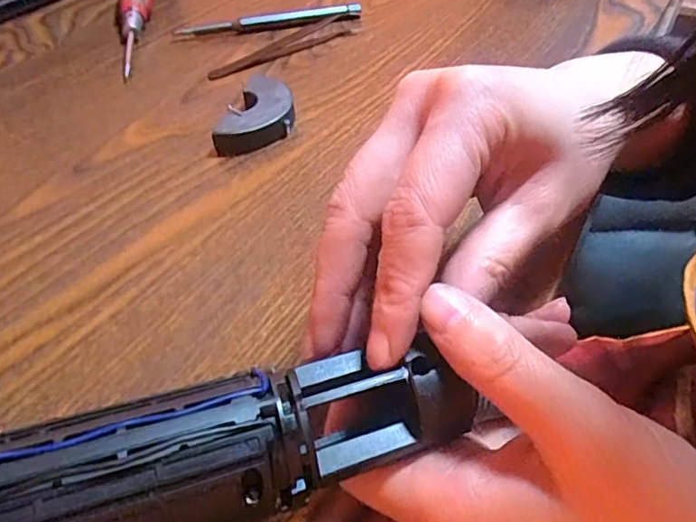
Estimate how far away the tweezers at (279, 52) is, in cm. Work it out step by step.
Edges: (207, 78), (347, 27)
True span parallel to the image plane ≈ 10.5 cm
Apparent span = √((347 − 207)² + (78 − 27)²) = 149 px
Focal length ≈ 560 px
Distance from the camera = focal length × true span ÷ apparent span = 560 × 10.5 ÷ 149 = 39.5 cm
